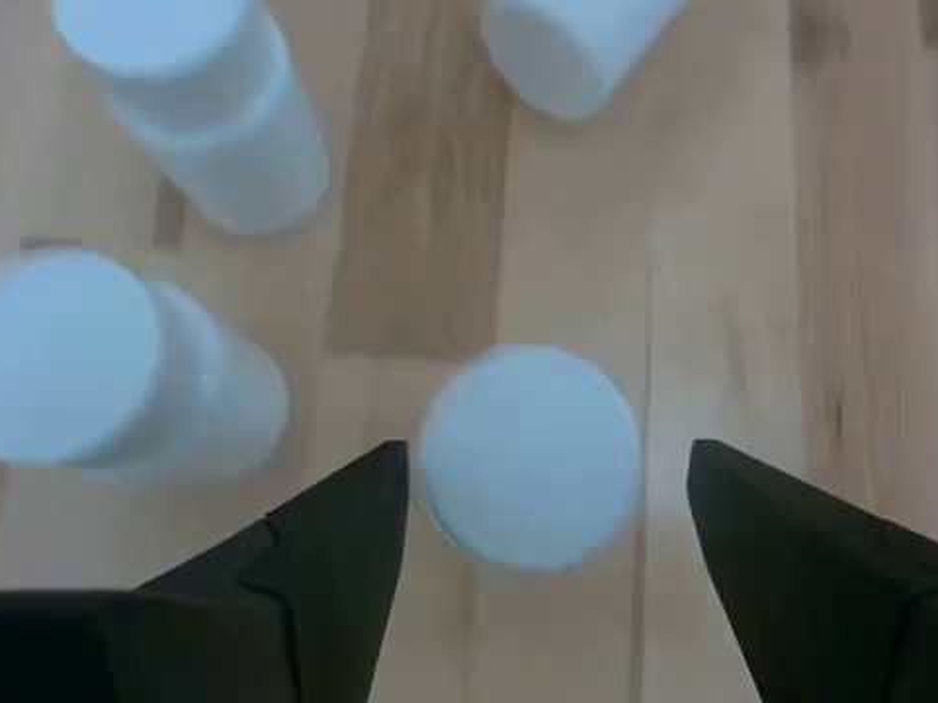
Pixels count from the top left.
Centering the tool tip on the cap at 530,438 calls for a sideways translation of four millimetres left.
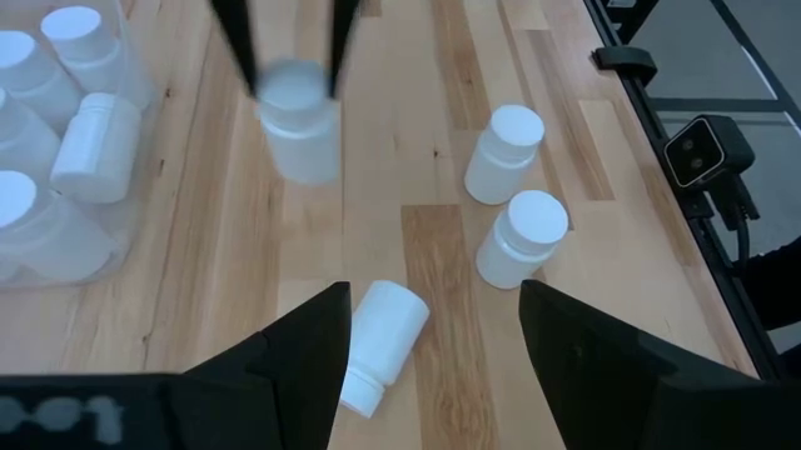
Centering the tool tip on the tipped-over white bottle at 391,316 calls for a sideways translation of seventeen millimetres left.
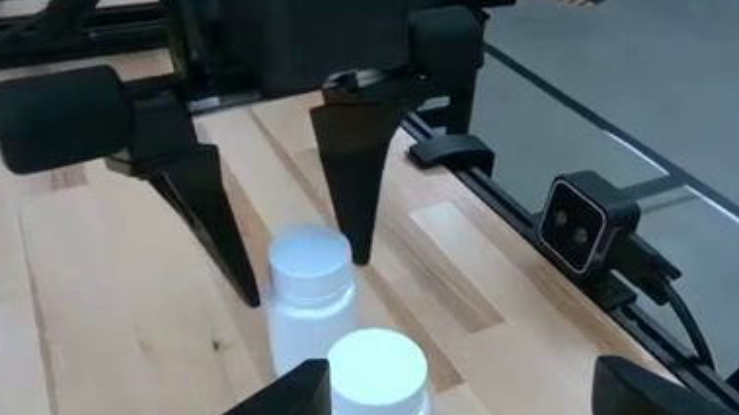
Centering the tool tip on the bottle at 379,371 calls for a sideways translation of twenty-two millimetres left.
